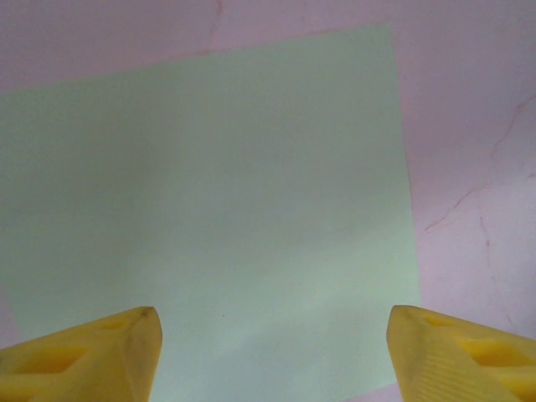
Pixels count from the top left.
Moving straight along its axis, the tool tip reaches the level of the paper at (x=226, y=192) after 3 inches.
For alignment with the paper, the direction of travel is left.
